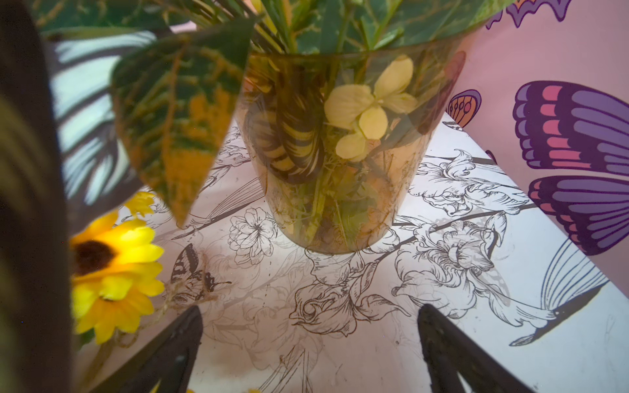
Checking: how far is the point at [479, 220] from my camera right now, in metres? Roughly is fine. 0.22
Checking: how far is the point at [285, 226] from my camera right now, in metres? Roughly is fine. 0.20
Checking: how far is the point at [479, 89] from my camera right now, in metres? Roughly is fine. 0.32
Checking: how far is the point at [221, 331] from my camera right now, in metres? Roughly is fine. 0.17
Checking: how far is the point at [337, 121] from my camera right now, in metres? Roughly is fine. 0.11
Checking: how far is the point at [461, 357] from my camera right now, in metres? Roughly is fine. 0.07
